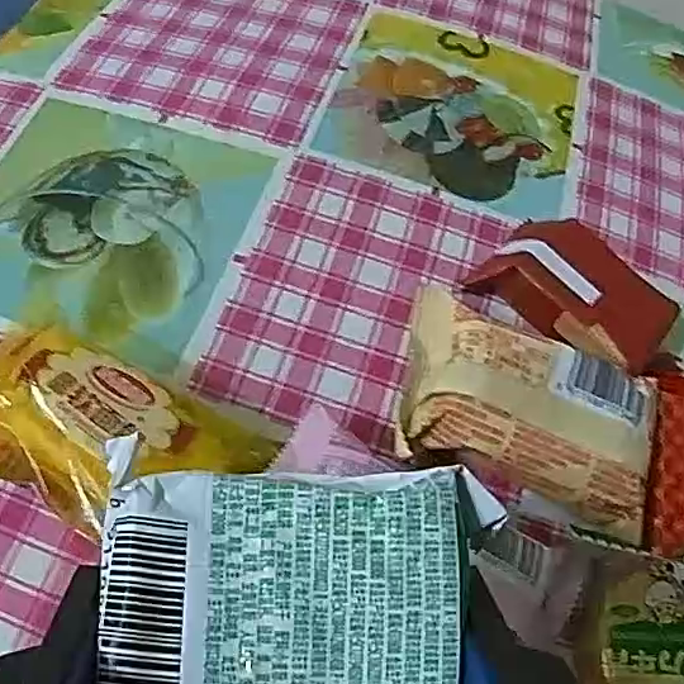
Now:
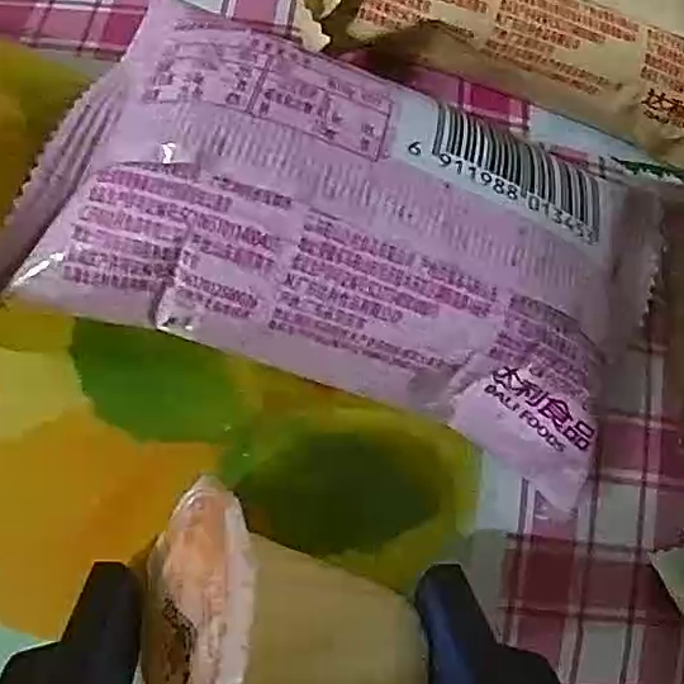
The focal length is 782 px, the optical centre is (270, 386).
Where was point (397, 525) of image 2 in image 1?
out of view
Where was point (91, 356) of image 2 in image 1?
hidden
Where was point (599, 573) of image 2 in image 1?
out of view
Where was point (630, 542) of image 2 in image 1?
out of view
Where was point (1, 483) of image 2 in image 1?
hidden
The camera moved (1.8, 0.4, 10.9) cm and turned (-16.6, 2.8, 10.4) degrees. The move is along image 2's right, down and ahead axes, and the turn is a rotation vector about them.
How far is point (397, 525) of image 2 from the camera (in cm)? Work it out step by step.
In image 1: out of view, so can't triangulate
Depth by eye ≈ 13.2 cm
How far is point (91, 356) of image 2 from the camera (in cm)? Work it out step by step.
In image 1: hidden, so can't triangulate
Depth by eye ≈ 13.5 cm
